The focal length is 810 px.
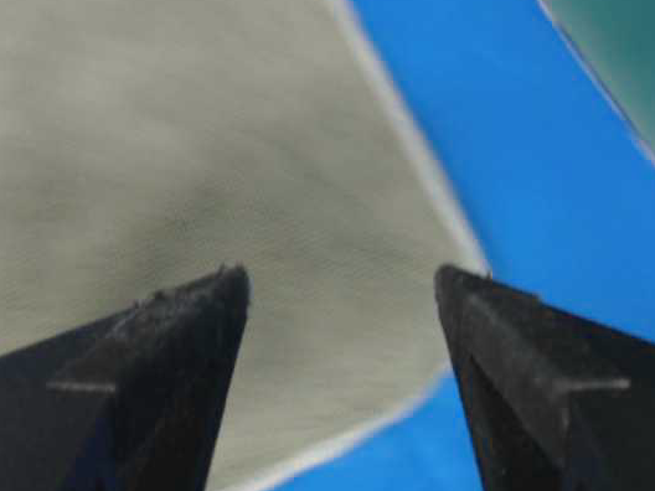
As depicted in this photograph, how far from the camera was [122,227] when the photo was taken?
27.8 cm

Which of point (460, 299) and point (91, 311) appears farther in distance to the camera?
point (91, 311)

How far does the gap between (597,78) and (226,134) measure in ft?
0.495

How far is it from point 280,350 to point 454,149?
10.2 centimetres

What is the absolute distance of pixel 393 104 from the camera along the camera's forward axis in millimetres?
308

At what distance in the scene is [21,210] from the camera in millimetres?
277

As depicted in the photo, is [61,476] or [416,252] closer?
[61,476]

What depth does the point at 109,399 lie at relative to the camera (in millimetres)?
86

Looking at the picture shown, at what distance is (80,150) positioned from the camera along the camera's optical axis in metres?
0.286

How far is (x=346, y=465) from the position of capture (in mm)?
267

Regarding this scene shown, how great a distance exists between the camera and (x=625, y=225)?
302 millimetres

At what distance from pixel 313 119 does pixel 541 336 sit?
207 millimetres

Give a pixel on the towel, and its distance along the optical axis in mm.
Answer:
(181, 128), 293 mm

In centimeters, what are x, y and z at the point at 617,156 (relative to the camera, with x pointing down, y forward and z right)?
(-3.5, 31.1, 11.3)

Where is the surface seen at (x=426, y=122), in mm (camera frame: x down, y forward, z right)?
(-47, 309, 38)

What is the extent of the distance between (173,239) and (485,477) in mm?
178

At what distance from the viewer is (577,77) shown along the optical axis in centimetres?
32.1

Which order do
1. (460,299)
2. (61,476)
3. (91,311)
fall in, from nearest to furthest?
1. (61,476)
2. (460,299)
3. (91,311)
